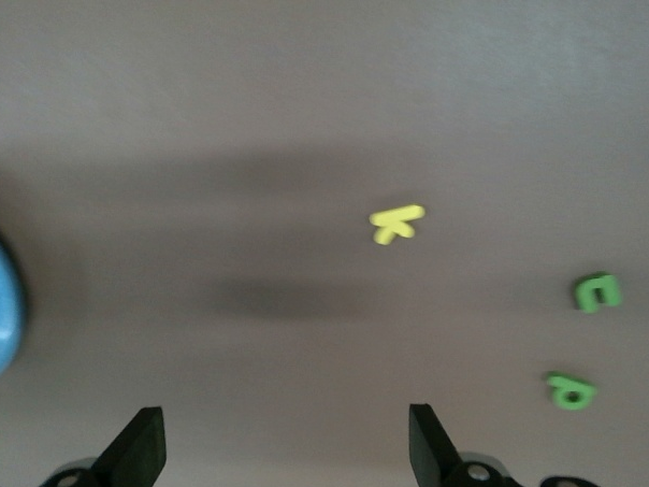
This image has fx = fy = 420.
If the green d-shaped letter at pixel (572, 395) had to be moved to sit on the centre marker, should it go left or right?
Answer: left
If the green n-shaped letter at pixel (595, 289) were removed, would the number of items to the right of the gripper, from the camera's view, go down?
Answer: yes
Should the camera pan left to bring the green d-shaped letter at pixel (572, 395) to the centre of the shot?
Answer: no
